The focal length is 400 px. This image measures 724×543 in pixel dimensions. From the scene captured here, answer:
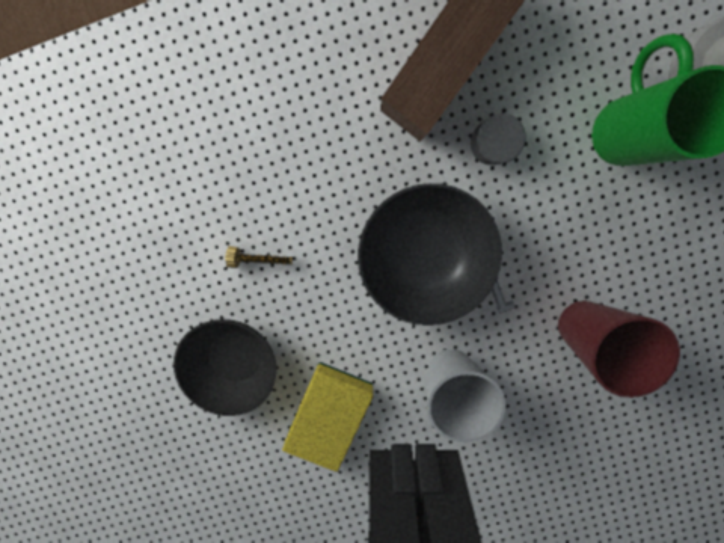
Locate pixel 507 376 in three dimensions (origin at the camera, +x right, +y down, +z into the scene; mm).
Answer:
(170, 122, 461)

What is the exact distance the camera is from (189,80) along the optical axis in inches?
16.07

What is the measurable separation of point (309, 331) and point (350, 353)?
5.4cm

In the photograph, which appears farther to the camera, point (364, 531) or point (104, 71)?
point (364, 531)

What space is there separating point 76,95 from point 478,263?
17.77 inches

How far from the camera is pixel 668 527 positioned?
494 millimetres

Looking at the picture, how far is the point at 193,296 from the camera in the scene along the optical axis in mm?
454

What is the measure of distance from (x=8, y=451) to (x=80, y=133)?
1.334 feet

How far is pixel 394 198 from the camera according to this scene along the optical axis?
38.4 cm

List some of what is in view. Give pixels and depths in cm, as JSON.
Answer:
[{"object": "cup", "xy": [462, 397], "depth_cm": 44.7}, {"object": "bowl", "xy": [430, 254], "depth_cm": 43.1}, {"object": "sponge", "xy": [329, 417], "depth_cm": 44.6}, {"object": "block", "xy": [444, 62], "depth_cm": 34.1}, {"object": "cylinder", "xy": [498, 139], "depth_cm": 38.0}, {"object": "hex key", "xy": [501, 300], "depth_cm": 43.4}]

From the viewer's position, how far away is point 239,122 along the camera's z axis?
415 mm

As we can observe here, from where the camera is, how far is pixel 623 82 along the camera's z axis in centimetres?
39.4

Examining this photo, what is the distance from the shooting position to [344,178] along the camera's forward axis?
422 mm

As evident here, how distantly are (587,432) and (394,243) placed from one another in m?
0.326

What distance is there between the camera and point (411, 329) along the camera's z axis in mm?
453

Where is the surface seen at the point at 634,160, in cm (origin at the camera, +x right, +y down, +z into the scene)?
(25.5, -10.4, 36.9)
